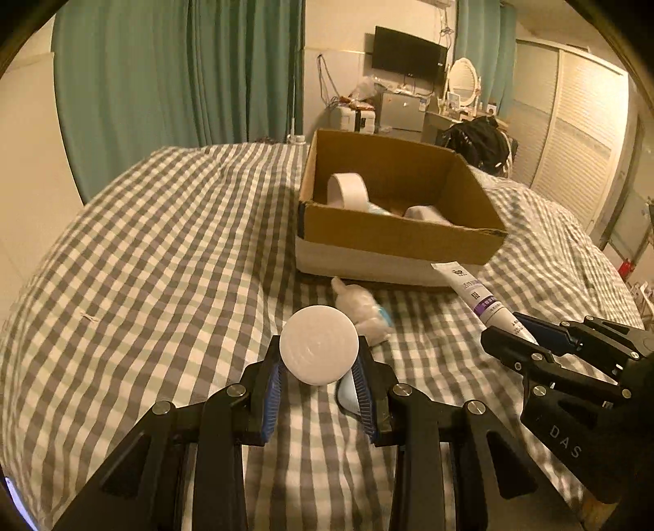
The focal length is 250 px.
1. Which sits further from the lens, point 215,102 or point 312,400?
point 215,102
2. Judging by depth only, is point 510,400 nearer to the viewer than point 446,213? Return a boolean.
True
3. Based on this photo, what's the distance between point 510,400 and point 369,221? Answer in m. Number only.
0.191
